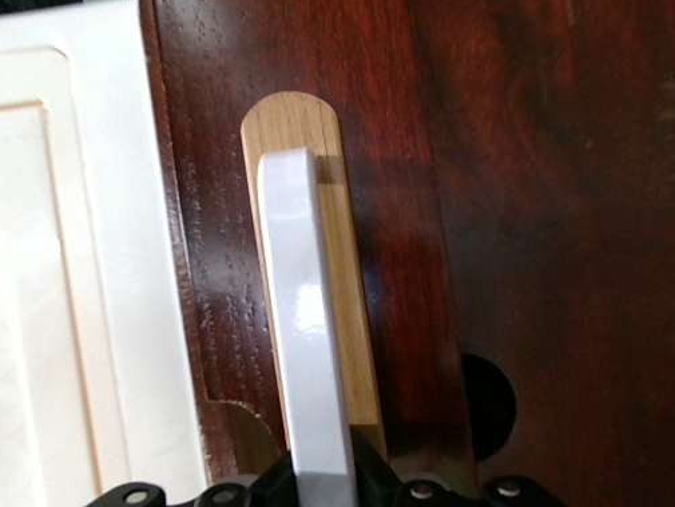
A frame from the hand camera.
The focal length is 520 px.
camera range to the spot at (600, 452) (mm): 179
distance camera to the spot at (377, 76) (mm): 150
the white loop handle near (309, 372) z distance from camera (mm): 115
the spot at (602, 399) minus the spot at (270, 138) depth (mm): 38
line length the spot at (559, 167) to the white loop handle near (309, 372) (mm): 119
measured depth of the spot at (195, 423) (mm): 195
